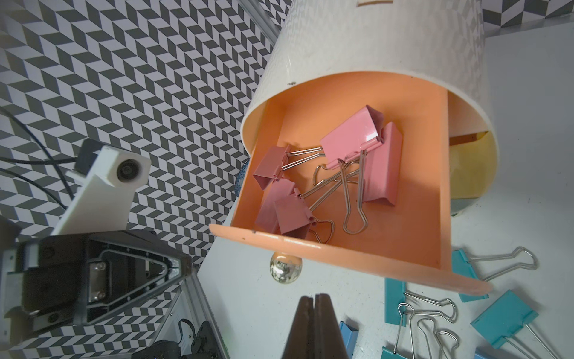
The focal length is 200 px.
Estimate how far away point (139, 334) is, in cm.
62.2
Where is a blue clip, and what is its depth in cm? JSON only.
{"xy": [395, 287], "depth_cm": 25.3}
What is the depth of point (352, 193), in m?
0.15
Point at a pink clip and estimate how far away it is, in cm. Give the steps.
Position in the image: (353, 137)
Edge pixels: (344, 121), (360, 151)
Size in the image = sqrt((360 - 344)^2 + (151 - 121)^2) = 34 px
True size ≈ 2.6 cm
Depth = focal length * true size / size in the image = 200 * 2.6 / 34 = 15.3 cm
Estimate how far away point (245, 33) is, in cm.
57.6
